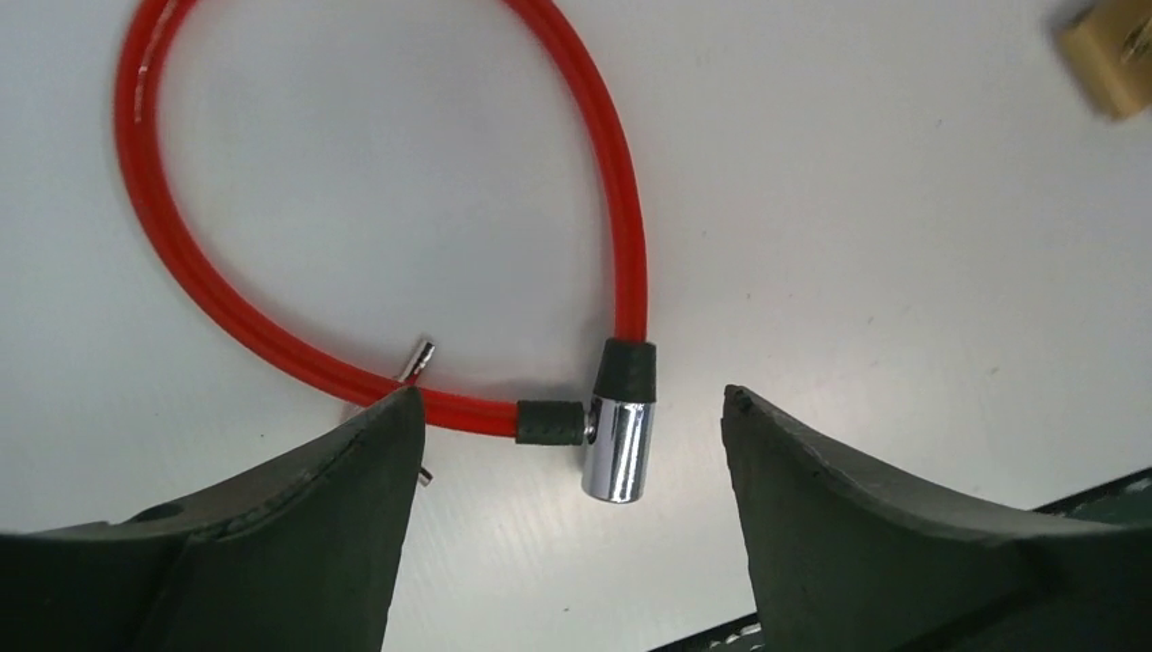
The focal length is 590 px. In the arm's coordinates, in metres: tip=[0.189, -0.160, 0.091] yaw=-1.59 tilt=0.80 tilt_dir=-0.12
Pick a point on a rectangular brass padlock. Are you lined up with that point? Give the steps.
Rectangular brass padlock: pixel (1106, 41)
Spot straight below the gripper: (552, 353)
Gap right in the picture ≈ 0.220 m
Gap up in the picture ≈ 0.123 m
Picture right, in the arm's axes = (cos(yaw), sin(yaw)) = (cos(-1.59), sin(-1.59)) = (-0.019, -1.000)
Picture up, in the arm's axes = (-sin(yaw), cos(yaw)) = (1.000, -0.019)
Move = gap right · picture right + gap up · picture up = 0.220 · (-0.019, -1.000) + 0.123 · (1.000, -0.019) = (0.119, -0.222) m
New position = tip + move = (0.189, -0.160) + (0.119, -0.222) = (0.308, -0.382) m
Distance to move = √(0.119² + (-0.222)²) = 0.252 m
Lined up (within 0.02 m)? 0.252 ≥ 0.02, so no
